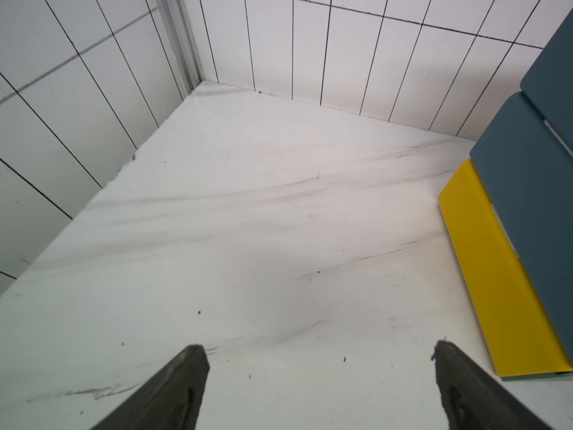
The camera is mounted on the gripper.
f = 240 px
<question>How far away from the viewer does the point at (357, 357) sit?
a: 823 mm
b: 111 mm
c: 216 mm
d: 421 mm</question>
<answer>c</answer>
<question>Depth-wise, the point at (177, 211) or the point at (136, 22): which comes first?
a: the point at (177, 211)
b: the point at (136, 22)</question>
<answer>a</answer>
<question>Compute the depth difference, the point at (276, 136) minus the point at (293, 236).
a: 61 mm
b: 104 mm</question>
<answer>b</answer>
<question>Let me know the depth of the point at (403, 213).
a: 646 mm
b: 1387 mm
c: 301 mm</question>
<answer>c</answer>
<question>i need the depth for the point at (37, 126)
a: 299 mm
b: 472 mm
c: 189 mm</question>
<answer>a</answer>
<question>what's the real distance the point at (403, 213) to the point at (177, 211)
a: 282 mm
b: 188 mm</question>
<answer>a</answer>
